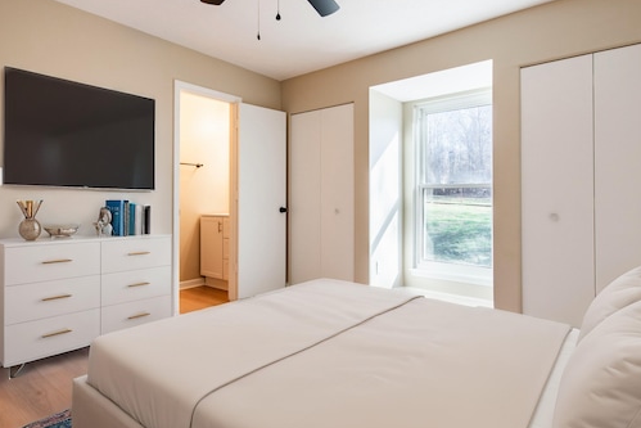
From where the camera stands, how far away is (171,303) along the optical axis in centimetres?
336

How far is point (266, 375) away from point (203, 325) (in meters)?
0.55

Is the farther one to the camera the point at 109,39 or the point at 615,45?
the point at 109,39

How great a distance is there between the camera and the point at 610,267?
2664 millimetres

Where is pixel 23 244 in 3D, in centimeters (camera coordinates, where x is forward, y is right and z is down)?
(236, -181, 18)

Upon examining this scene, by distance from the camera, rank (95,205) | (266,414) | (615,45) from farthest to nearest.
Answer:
1. (95,205)
2. (615,45)
3. (266,414)

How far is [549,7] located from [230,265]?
144 inches

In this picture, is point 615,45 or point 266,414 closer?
point 266,414

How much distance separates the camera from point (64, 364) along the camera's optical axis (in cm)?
258

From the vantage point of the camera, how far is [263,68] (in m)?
4.23

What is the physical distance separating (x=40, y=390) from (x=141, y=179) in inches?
66.4

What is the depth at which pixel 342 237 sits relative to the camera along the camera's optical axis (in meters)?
4.10

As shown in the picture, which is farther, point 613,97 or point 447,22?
point 447,22

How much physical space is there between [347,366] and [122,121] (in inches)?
113

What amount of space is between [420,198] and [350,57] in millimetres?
1751

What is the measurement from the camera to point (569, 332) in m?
1.62

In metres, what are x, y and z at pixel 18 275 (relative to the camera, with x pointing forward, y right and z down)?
(2.36, -1.84, 0.37)

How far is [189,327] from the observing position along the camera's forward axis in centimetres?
162

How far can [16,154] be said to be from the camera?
261 centimetres

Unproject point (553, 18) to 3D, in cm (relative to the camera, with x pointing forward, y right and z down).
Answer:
(278, 174, -147)

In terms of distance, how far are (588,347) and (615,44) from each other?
260 centimetres

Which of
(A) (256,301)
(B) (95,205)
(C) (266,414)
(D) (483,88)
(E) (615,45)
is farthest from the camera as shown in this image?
(D) (483,88)

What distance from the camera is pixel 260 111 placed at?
4.26m
